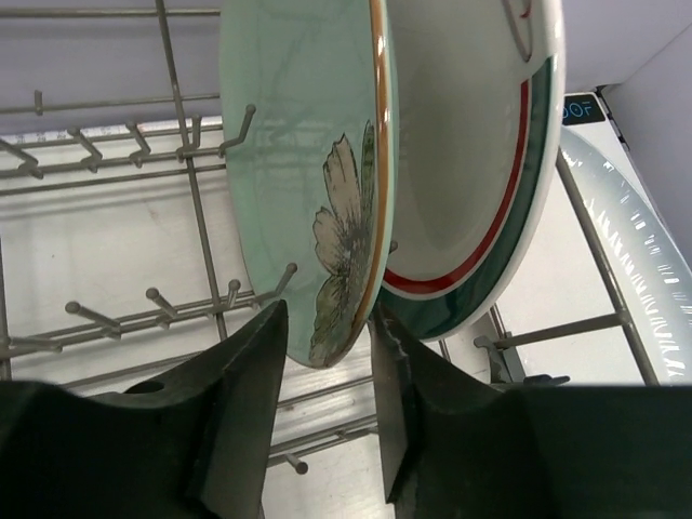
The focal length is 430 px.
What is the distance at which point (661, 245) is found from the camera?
35.9cm

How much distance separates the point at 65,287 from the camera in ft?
0.841

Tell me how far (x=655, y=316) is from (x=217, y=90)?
395 millimetres

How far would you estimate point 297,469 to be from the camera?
25.0cm

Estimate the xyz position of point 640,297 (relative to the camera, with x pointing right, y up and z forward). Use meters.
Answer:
(0.254, -0.028, 0.361)

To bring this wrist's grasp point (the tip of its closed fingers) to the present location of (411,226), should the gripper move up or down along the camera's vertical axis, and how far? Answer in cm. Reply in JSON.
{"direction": "up", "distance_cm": 3.4}

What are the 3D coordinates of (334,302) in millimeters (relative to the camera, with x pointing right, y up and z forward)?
(-5, -14, 163)

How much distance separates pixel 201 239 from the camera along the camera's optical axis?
283 millimetres

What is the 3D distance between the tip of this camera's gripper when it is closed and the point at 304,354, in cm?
4.4

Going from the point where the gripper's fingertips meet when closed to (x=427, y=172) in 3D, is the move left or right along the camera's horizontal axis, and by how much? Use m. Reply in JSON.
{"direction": "right", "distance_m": 0.040}

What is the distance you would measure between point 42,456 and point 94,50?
0.280 meters

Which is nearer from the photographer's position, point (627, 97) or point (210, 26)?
point (210, 26)

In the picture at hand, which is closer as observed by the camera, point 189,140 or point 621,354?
point 189,140

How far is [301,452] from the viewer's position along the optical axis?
0.258 metres

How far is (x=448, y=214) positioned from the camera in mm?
168

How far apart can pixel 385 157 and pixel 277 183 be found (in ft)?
0.378

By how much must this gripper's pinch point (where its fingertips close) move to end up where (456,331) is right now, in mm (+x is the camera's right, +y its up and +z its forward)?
(49, -9, 14)

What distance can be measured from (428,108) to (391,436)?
0.421 feet

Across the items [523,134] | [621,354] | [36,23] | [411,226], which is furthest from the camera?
[621,354]

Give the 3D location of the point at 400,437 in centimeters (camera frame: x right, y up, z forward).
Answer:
(1.1, -3.4, 8.4)

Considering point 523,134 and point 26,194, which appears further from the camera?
point 26,194

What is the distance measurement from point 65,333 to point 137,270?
2.14 inches

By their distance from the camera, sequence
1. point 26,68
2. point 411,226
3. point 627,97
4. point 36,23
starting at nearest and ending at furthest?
1. point 411,226
2. point 36,23
3. point 26,68
4. point 627,97

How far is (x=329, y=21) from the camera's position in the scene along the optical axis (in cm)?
13.6

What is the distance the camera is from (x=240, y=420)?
8.5 centimetres

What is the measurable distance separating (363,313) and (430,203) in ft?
0.232

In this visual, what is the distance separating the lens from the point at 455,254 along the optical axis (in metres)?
0.166
